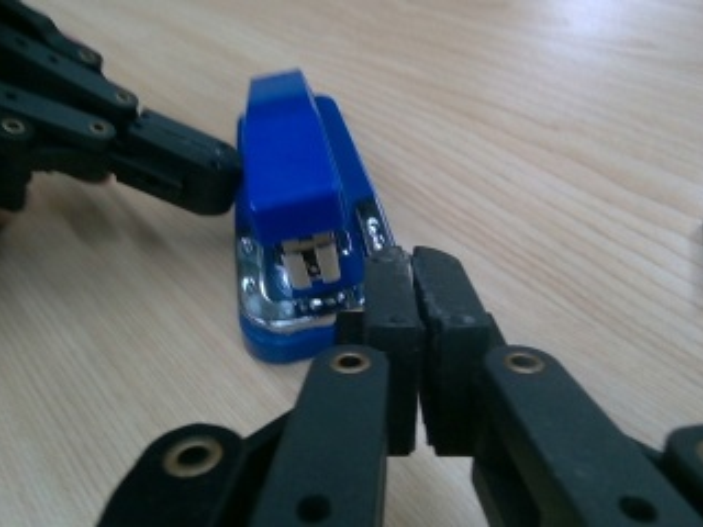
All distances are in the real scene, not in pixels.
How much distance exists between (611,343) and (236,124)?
0.198 metres

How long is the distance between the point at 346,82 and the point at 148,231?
0.430 ft

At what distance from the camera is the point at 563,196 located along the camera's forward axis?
187mm

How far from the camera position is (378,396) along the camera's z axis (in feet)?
0.202

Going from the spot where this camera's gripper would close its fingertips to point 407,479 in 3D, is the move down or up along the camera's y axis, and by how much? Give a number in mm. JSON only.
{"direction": "down", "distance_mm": 52}

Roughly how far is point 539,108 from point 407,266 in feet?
0.556

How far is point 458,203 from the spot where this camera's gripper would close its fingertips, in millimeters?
91

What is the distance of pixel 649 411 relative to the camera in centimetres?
13.1

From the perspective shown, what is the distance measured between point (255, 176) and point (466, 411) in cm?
8.4

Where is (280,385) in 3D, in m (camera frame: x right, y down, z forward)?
(-0.022, 0.038, 0.151)

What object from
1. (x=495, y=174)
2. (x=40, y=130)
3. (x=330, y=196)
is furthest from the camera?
(x=495, y=174)

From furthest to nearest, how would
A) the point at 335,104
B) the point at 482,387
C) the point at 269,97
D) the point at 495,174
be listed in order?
the point at 335,104
the point at 495,174
the point at 269,97
the point at 482,387

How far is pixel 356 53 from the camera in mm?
277

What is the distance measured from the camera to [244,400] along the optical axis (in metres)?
0.150

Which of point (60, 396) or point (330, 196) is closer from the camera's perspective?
point (330, 196)

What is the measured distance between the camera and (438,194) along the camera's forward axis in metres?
0.197

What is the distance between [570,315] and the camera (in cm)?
15.4

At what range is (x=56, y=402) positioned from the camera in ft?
0.519

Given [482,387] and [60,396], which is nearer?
[482,387]

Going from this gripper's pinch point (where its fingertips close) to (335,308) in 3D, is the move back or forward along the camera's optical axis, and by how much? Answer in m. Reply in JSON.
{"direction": "forward", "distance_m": 0.037}

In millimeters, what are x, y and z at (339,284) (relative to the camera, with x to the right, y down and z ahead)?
(-4, 7, 152)

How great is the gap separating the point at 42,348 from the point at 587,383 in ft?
0.600

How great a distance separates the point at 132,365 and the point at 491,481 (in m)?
0.133

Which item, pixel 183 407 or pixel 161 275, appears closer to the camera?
pixel 183 407

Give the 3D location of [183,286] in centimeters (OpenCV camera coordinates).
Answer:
(-6.3, 0.9, 18.2)

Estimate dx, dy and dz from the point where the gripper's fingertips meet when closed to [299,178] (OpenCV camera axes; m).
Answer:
(-0.027, -0.029, 0.014)

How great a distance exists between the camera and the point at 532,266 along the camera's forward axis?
16.8cm
